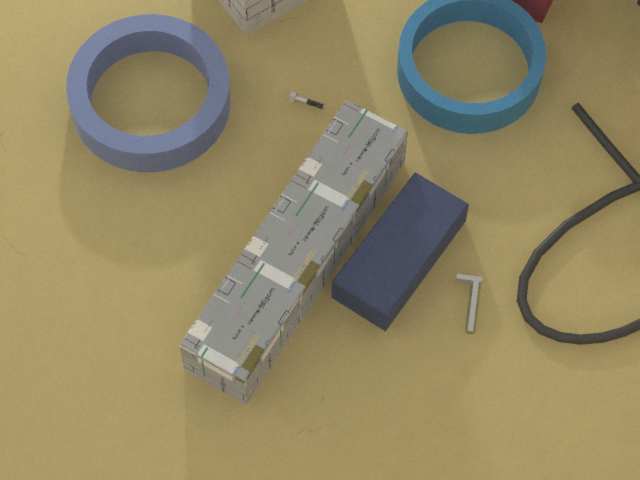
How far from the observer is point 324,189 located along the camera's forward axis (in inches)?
39.42

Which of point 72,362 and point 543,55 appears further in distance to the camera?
point 543,55

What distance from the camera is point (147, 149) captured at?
3.384 ft

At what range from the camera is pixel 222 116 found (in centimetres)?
105.1

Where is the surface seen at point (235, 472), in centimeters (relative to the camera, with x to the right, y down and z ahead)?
(-4.8, 13.3, 96.7)

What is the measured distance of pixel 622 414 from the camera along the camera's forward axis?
0.983m

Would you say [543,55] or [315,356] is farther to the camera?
[543,55]

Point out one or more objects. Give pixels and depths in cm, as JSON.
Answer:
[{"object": "bolt", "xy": [305, 100], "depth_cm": 106.9}]

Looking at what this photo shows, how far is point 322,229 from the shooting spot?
99.0cm

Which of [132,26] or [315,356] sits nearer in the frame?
[315,356]

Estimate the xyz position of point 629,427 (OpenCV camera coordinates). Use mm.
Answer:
(179, 108, 980)

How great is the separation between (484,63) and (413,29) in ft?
0.175

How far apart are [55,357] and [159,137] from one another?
5.85 inches

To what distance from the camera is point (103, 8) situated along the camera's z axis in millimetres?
1105

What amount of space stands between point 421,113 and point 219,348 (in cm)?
21.6

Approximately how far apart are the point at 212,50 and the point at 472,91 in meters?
0.167

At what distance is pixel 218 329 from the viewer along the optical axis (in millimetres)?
961

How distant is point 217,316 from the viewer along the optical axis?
0.965 m
